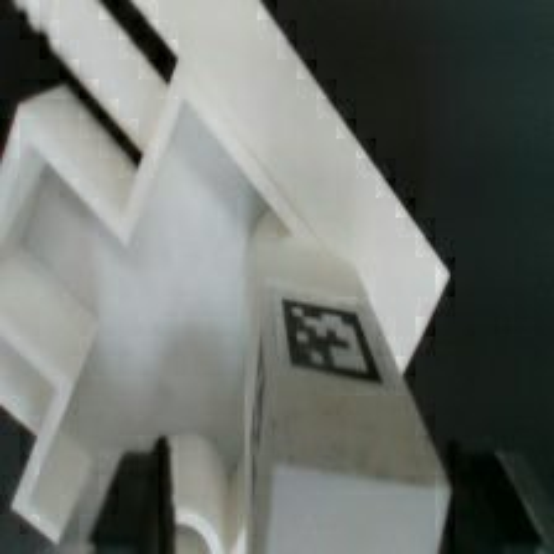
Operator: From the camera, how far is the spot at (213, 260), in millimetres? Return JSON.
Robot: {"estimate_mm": 149}
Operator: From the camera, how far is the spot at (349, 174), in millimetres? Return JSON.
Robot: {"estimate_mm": 119}
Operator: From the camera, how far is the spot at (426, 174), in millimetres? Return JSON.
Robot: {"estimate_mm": 152}
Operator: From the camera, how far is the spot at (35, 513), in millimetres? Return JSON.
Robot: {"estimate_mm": 134}
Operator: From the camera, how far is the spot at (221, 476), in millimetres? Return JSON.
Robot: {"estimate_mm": 163}
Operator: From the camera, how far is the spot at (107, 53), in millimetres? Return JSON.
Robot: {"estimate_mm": 117}
